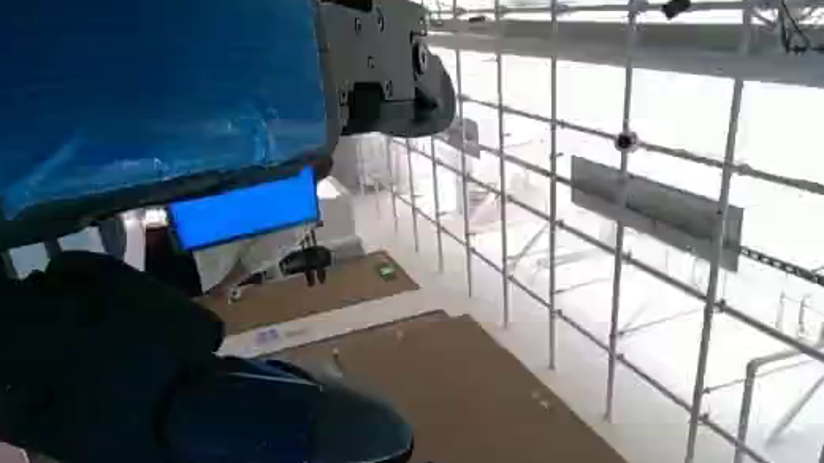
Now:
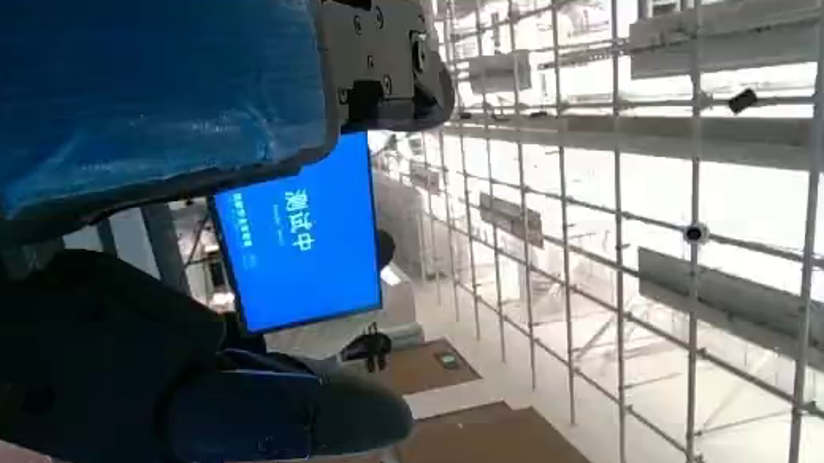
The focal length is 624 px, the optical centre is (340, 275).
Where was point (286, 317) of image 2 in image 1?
[220, 235]
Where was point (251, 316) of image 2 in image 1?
[184, 233]
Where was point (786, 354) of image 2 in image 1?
[703, 256]
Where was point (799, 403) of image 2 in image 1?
[711, 301]
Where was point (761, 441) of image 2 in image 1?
[675, 338]
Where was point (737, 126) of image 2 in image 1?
[670, 32]
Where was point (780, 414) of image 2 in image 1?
[694, 312]
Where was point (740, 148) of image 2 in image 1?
[672, 55]
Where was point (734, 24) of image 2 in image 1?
out of view
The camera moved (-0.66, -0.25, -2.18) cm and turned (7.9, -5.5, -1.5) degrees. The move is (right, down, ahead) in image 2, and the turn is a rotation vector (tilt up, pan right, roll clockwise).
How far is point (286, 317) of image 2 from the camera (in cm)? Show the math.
Same point in image 1: (220, 235)
Lens distortion: small
Corrected for the turn = (220, 235) rotated by (-7.9, 5.5, 1.5) degrees = (281, 319)
Parallax in x = 281 − 286 = -5 px, too small to triangulate
Depth ≈ 151.1 cm
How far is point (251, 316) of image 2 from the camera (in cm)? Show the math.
Same point in image 1: (184, 233)
Lens distortion: small
Corrected for the turn = (184, 233) rotated by (-7.9, 5.5, 1.5) degrees = (246, 316)
Parallax in x = 246 − 251 = -5 px, too small to triangulate
Depth ≈ 148.3 cm
